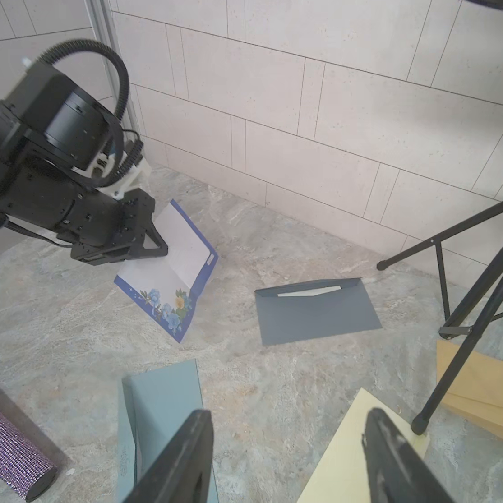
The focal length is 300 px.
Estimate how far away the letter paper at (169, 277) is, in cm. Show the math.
True size ≈ 12.6 cm
Endpoints: (144, 311), (202, 233)
Apparent size = √((202 − 144)² + (311 − 233)²) = 97 px
Distance = focal length × true size ÷ apparent size = 300 × 12.6 ÷ 97 = 39.0 cm
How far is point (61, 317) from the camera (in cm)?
51.4
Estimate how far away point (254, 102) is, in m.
0.620
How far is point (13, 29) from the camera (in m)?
0.542
